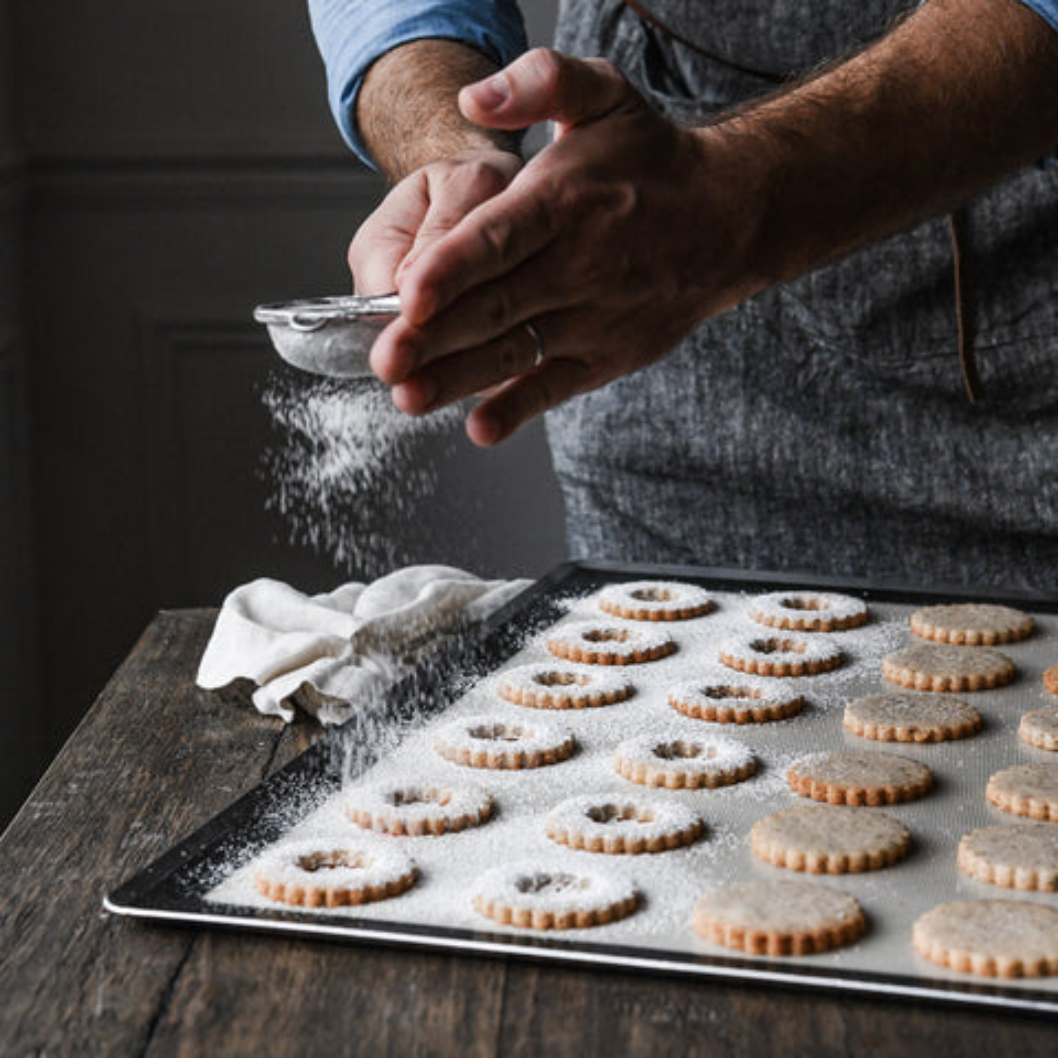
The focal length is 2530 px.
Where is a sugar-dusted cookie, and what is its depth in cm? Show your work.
Pixel: (779, 918)
Endpoints: (695, 913), (865, 920)
Size in pixels = √((865 − 695)² + (920 − 913)²) = 170 px
Real size ≈ 6.9 cm
Depth = focal length × real size ÷ size in pixels = 2530 × 6.9 ÷ 170 = 102.7 cm
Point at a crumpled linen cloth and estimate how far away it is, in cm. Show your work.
Pixel: (342, 638)
Endpoints: (197, 677), (527, 585)
Size in pixels = √((527 − 197)² + (677 − 585)²) = 343 px
Real size ≈ 19.3 cm
Depth = focal length × real size ÷ size in pixels = 2530 × 19.3 ÷ 343 = 142.4 cm
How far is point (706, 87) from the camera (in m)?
1.650
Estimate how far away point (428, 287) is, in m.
1.122
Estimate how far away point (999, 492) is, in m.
1.642
